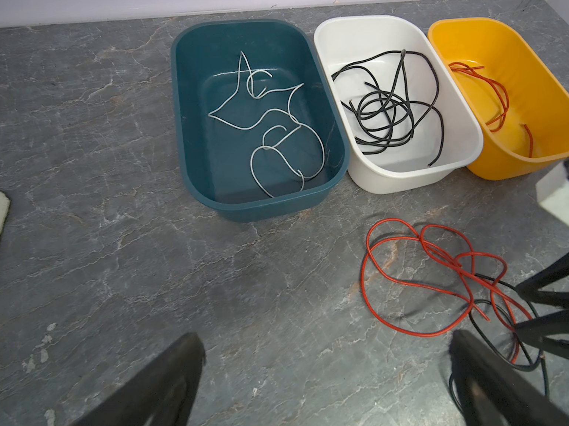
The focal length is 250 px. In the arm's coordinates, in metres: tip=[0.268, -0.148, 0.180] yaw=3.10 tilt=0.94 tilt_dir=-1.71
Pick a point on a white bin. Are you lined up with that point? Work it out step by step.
White bin: pixel (395, 180)
Going straight down, the gripper lands at: (296, 345)
Error right in the picture ≈ 0.097 m
Error up in the picture ≈ 0.145 m
Picture right, in the arm's axes = (cos(yaw), sin(yaw)) = (cos(3.10), sin(3.10)) = (-0.999, 0.042)
Picture up, in the arm's axes = (-sin(yaw), cos(yaw)) = (-0.042, -0.999)
Move = error right × picture right + error up × picture up = 0.097 × (-0.999, 0.042) + 0.145 × (-0.042, -0.999) = (-0.103, -0.141) m
Target = tip + move = (0.268, -0.148) + (-0.103, -0.141) = (0.165, -0.289) m
Length of the move = √((-0.103)² + (-0.141)²) = 0.175 m
Lined up (within 0.02 m)? 0.175 ≥ 0.02, so no
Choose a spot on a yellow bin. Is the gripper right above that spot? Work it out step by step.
Yellow bin: pixel (500, 171)
Going straight down, the gripper lands at: (296, 345)
Error right in the picture ≈ 0.251 m
Error up in the picture ≈ 0.182 m
Picture right, in the arm's axes = (cos(yaw), sin(yaw)) = (cos(3.10), sin(3.10)) = (-0.999, 0.042)
Picture up, in the arm's axes = (-sin(yaw), cos(yaw)) = (-0.042, -0.999)
Move = error right × picture right + error up × picture up = 0.251 × (-0.999, 0.042) + 0.182 × (-0.042, -0.999) = (-0.258, -0.171) m
Target = tip + move = (0.268, -0.148) + (-0.258, -0.171) = (0.010, -0.319) m
Length of the move = √((-0.258)² + (-0.171)²) = 0.310 m
Lined up (within 0.02 m)? 0.310 ≥ 0.02, so no
